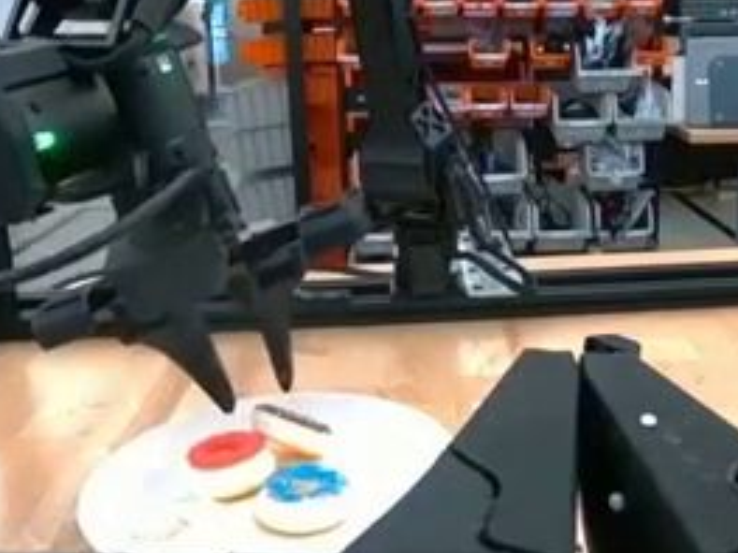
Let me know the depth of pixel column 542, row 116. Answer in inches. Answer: 88.4
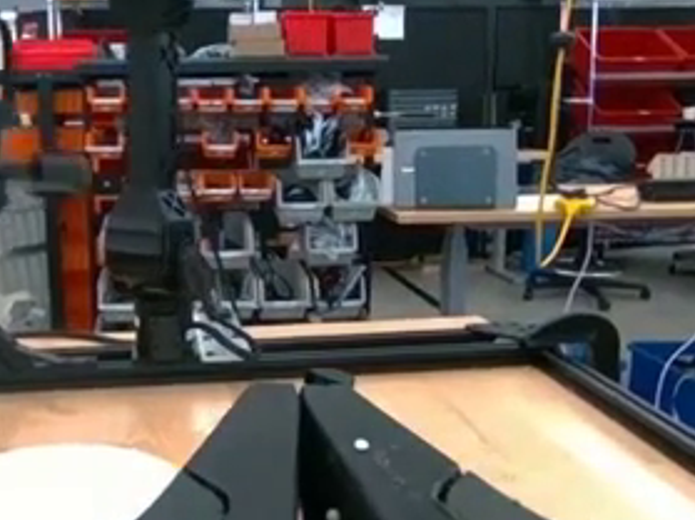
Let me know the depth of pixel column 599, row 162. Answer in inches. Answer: 116.2
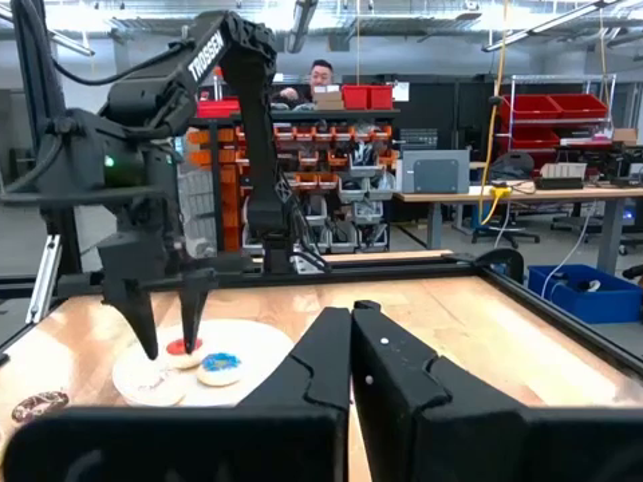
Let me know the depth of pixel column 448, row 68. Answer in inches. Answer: 195.7
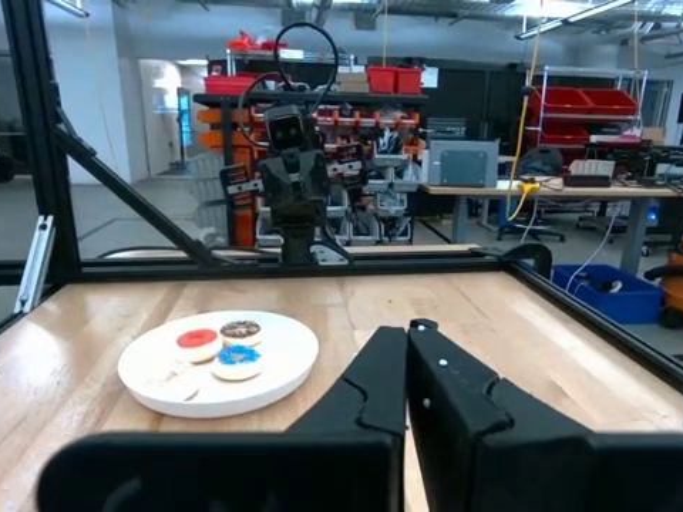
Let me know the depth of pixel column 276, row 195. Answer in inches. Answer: 22.9
